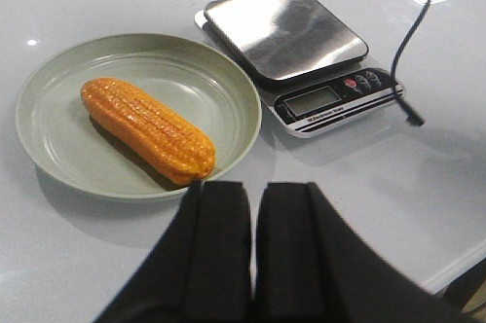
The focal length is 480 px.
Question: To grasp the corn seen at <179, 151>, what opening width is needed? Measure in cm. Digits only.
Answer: 4.2

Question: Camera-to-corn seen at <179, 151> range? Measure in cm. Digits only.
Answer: 35.6

